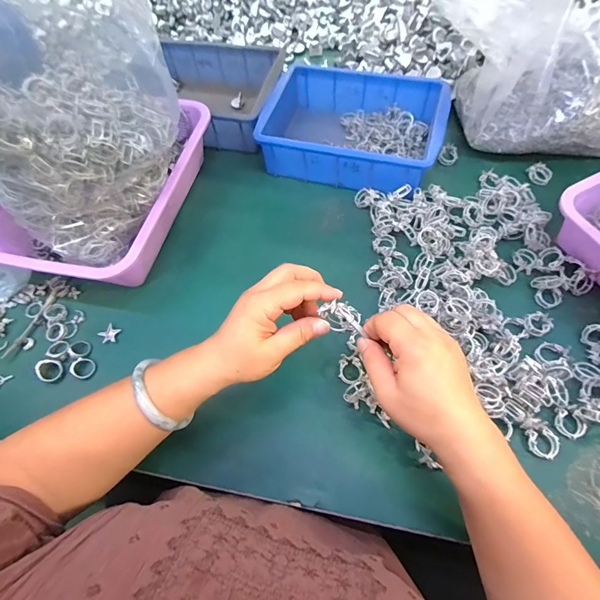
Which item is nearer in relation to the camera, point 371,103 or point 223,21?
point 371,103

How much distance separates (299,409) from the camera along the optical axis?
38.3 cm

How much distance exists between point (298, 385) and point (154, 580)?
0.220 m

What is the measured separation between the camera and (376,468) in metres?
0.345

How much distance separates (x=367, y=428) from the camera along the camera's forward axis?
14.26 inches

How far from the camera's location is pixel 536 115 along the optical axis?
46.8cm

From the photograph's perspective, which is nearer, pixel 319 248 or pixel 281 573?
pixel 281 573

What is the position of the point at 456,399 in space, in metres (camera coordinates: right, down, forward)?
(0.109, 0.069, 0.249)

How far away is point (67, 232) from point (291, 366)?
0.293 meters

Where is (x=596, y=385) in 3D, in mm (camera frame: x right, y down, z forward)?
(290, 83, 351)

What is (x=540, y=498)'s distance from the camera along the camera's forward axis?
24.7 centimetres

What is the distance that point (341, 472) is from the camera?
1.136 feet

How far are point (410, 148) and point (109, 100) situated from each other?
1.277 ft

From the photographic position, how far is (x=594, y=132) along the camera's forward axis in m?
0.467

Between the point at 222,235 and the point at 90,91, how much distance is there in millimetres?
205

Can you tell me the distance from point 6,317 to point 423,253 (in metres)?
0.525

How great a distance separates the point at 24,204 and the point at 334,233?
354 millimetres

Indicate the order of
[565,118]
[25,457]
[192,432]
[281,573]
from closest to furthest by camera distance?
1. [281,573]
2. [25,457]
3. [192,432]
4. [565,118]

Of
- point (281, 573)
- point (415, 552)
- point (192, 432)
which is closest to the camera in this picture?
point (281, 573)

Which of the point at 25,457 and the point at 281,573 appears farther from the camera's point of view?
the point at 25,457

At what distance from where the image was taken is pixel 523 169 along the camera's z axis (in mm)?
501

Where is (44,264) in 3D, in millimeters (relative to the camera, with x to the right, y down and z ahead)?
(-272, -38, 382)

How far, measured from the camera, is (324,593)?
220mm
